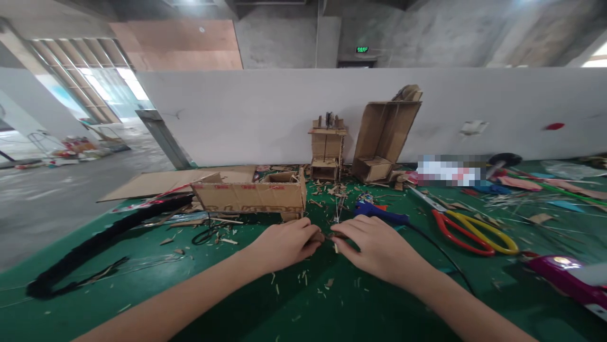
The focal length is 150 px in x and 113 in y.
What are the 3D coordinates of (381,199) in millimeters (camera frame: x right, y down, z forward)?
(223, 104, 416)

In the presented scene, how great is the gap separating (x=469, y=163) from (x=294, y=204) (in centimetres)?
57.9

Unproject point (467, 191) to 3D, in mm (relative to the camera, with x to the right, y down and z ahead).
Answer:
(505, 79, 452)

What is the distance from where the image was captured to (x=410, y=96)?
329mm

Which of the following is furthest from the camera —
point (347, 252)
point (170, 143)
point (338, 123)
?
point (170, 143)

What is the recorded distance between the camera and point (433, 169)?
0.51m

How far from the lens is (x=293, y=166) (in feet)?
2.04

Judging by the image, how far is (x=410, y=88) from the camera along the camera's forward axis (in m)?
0.32

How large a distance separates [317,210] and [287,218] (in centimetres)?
8.6

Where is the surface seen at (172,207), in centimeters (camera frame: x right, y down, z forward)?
(-32.3, 11.7, 37.0)

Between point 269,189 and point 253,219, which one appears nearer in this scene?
point 269,189

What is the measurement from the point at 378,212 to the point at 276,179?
0.25 metres

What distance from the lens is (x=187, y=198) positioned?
0.38 metres

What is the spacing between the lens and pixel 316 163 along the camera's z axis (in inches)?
18.87

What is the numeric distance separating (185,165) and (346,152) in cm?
65.5

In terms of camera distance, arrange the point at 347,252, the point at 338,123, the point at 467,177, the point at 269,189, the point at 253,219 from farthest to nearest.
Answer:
the point at 467,177 > the point at 338,123 > the point at 253,219 > the point at 269,189 > the point at 347,252

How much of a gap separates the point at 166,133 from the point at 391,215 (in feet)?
2.42

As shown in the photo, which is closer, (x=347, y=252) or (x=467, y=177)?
(x=347, y=252)

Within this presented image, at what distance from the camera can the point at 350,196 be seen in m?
0.43

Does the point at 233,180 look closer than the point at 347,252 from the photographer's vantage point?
No

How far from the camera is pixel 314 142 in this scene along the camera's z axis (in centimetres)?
48.7

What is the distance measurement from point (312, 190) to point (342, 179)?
0.428ft

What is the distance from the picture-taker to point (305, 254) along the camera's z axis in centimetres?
25.0
